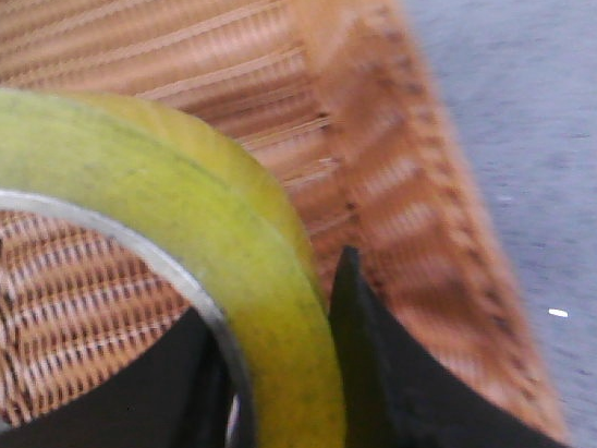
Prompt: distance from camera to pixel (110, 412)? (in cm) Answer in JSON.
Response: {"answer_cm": 6.9}

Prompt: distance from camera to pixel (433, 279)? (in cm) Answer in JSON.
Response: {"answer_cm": 20.6}

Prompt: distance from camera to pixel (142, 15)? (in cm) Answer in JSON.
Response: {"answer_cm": 26.1}

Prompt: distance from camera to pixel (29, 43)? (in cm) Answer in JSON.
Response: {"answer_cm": 26.5}

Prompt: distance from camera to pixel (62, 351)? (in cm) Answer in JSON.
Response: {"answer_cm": 25.2}

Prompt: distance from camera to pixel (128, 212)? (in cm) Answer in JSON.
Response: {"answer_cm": 8.2}

